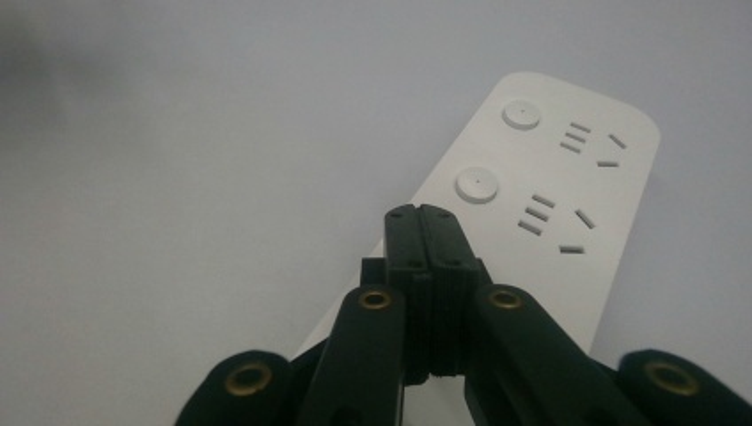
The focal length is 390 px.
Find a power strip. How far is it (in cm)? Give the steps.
Position in the image: (540, 174)
Endpoints: (468, 122), (624, 239)
Size in the image = sqrt((624 - 468)^2 + (239 - 122)^2) = 195 px
True size ≈ 6.9 cm
Depth = focal length * true size / size in the image = 390 * 6.9 / 195 = 13.8 cm
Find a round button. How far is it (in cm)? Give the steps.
Position in the image: (476, 183)
Endpoints: (456, 185), (497, 185)
Size in the image = 497 - 456 = 41 px
True size ≈ 1.4 cm
Depth = focal length * true size / size in the image = 390 * 1.4 / 41 = 13.3 cm
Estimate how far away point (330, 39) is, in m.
0.24
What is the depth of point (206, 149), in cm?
19.2
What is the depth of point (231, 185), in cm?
18.0
